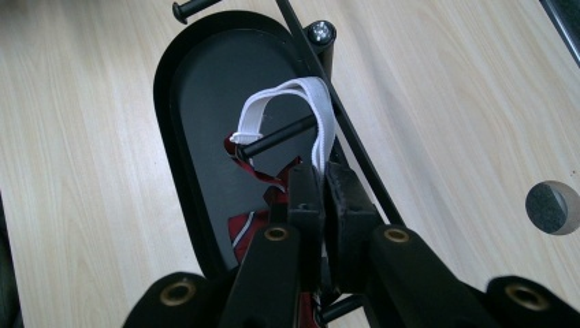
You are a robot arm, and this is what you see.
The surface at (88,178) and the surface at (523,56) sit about 46.8 cm from each other.
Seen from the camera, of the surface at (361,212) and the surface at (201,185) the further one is the surface at (201,185).
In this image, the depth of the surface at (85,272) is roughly 29.9 cm.
